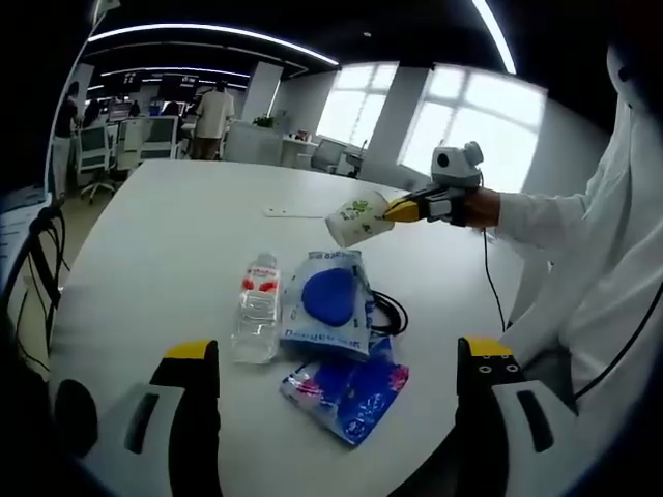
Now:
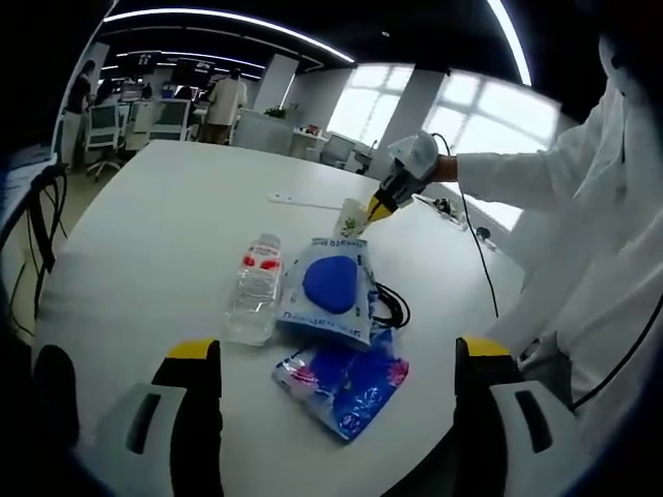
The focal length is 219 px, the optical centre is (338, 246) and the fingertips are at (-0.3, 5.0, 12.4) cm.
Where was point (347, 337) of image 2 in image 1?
[346, 349]
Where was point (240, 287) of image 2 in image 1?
[243, 309]
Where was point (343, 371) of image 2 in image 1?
[345, 381]
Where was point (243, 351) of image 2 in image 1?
[251, 369]
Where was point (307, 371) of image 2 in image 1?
[311, 383]
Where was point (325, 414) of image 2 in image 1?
[331, 422]
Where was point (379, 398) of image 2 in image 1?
[382, 403]
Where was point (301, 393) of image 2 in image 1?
[308, 405]
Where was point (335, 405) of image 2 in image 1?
[339, 413]
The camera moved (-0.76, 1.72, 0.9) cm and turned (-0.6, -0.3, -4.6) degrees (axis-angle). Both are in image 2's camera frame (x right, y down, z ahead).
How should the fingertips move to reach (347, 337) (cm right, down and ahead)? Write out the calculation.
Match in image 1: (346, 349)
Lens distortion: too large to triangulate
Estimated depth ≈ 21.4 cm
Right of the camera ≈ 0.9 cm
Down from the camera ≈ 9.5 cm
Offset = (right, down, depth) - fingertips = (0.9, 9.5, 21.4) - (-0.3, 5.0, 12.4) = (1.2, 4.5, 9.0) cm
Would closing now pinch that exact spot? no
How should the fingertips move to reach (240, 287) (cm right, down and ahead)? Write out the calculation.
Match in image 1: (243, 309)
Lens distortion: too large to triangulate
Estimated depth ≈ 20.3 cm
Right of the camera ≈ -9.8 cm
Down from the camera ≈ 4.2 cm
Offset = (right, down, depth) - fingertips = (-9.8, 4.2, 20.3) - (-0.3, 5.0, 12.4) = (-9.5, -0.8, 7.9) cm
Would closing now pinch that exact spot? no
